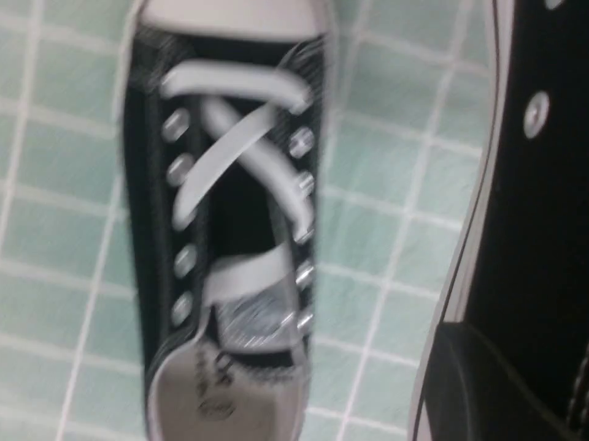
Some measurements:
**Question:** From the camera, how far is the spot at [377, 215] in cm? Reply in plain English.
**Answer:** The z-distance from the camera to the spot at [377, 215] is 28.9 cm.

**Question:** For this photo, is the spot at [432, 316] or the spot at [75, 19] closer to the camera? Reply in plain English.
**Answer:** Depth-wise, of the spot at [432, 316] and the spot at [75, 19], the nearer is the spot at [75, 19].

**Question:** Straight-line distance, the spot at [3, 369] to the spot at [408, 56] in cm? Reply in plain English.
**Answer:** In the real scene, the spot at [3, 369] and the spot at [408, 56] are separated by 25.7 cm, point to point.

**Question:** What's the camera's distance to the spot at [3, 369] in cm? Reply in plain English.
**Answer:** The camera's distance to the spot at [3, 369] comes out to 27.4 cm.

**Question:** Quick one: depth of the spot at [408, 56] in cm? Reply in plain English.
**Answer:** The distance between the lens and the spot at [408, 56] is 28.0 cm.

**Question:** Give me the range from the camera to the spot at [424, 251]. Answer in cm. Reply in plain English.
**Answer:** The spot at [424, 251] sits 29.5 cm from the camera.

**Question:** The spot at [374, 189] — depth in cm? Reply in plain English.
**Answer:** The estimated depth of the spot at [374, 189] from the camera is 28.7 cm.

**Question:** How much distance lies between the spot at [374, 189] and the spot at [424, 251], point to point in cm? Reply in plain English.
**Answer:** The distance from the spot at [374, 189] to the spot at [424, 251] is 4.3 cm.

